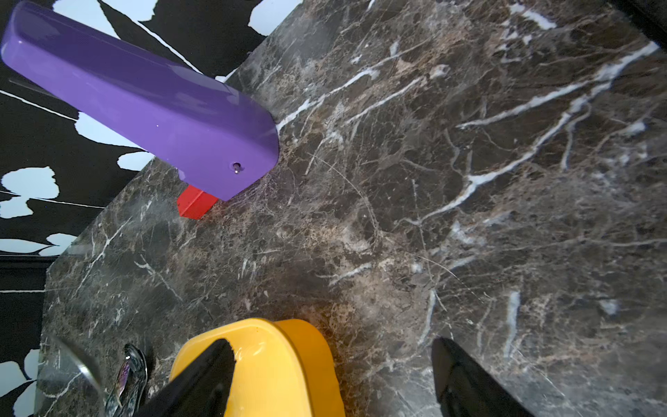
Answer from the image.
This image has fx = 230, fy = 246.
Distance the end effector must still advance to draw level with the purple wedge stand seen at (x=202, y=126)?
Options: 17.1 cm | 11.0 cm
17.1 cm
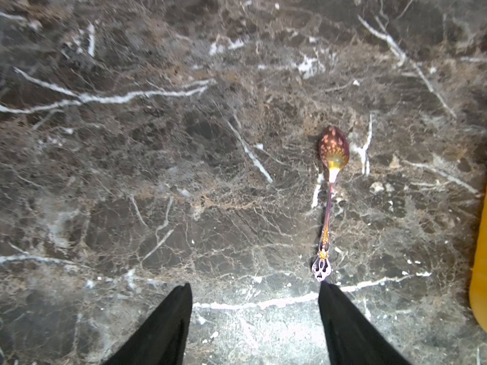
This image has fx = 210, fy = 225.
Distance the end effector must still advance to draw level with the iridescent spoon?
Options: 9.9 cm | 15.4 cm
15.4 cm
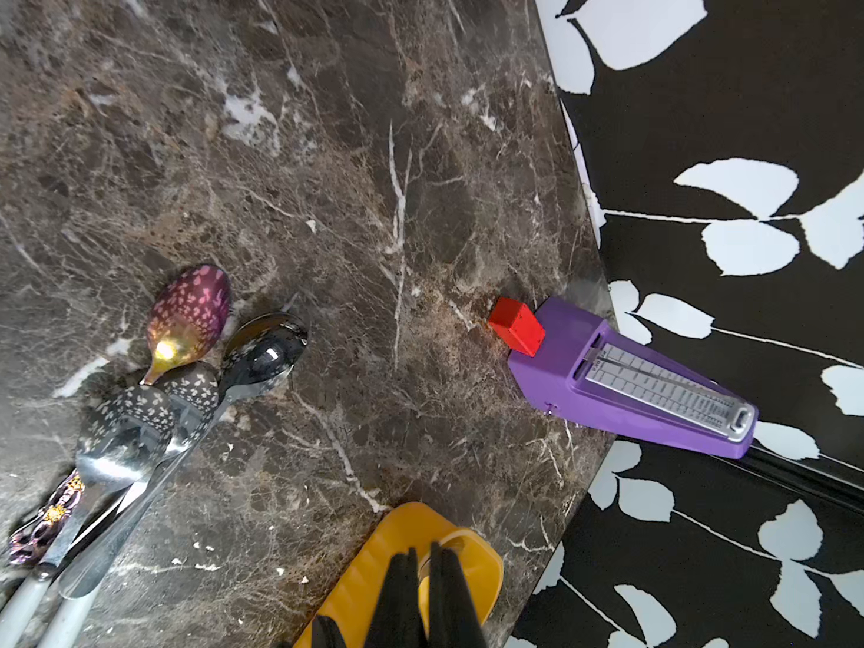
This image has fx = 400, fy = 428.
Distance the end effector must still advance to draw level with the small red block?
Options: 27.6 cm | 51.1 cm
27.6 cm
